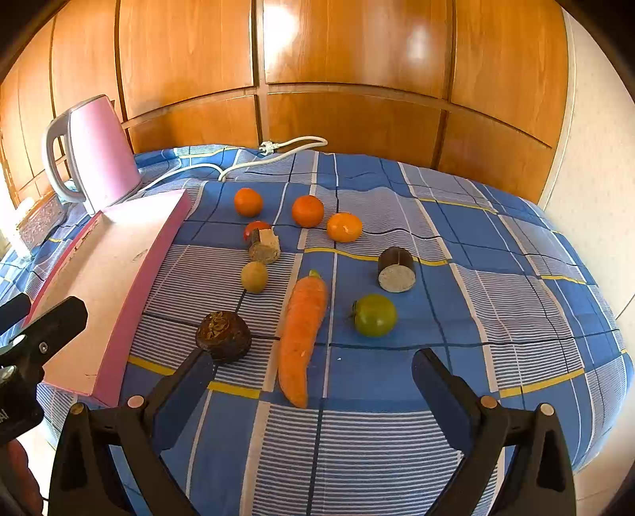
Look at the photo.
From the camera's perspective, is 'to the right of the green tomato seen at column 375, row 315' a wrong description of where the red tomato seen at column 254, row 229 is?
Answer: yes
Told to pick the object farther left in the photo, which should the robot choose: the green tomato seen at column 375, row 315 or the yellowish fruit seen at column 254, row 276?
Answer: the yellowish fruit
A list sorted from nearest to farthest from the camera puts the carrot before the red tomato seen at column 254, row 229. Is that order wrong or correct?
Answer: correct
If you scatter-plot the objects' pixel coordinates on matplotlib's default y-up axes without inverting them, which of the red tomato seen at column 254, row 229 or the carrot is plotted higher?
Answer: the carrot
If the camera fired its flash, would the carrot catch more of that light than the red tomato seen at column 254, row 229?
Answer: yes
